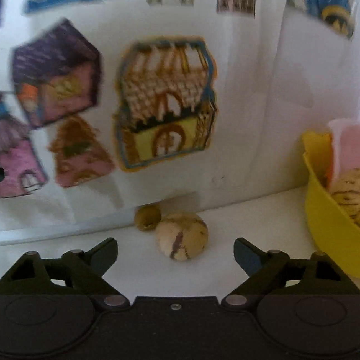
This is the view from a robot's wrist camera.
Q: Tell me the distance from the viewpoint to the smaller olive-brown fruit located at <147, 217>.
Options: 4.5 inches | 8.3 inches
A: 8.3 inches
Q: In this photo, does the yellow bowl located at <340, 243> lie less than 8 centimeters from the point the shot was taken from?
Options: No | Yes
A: No
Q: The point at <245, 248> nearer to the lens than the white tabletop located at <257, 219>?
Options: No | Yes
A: Yes
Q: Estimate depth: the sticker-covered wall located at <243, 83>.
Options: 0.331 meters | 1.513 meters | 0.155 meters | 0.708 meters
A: 0.155 meters
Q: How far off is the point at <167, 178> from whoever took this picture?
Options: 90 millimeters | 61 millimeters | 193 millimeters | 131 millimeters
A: 193 millimeters
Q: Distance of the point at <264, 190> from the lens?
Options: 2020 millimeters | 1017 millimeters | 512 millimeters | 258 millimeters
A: 258 millimeters
